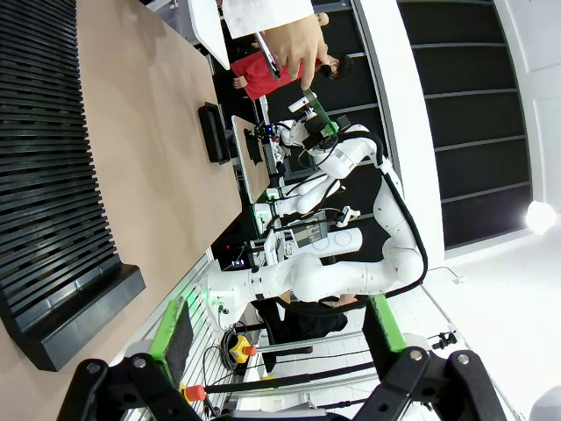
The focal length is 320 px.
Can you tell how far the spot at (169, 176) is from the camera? 59.9 cm.
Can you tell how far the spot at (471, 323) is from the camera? 323.0 cm.
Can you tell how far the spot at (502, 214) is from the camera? 483.3 cm.
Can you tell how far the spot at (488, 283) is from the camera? 386.9 cm.
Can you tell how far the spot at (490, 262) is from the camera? 439.4 cm.
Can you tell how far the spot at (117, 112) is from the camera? 43.1 cm.
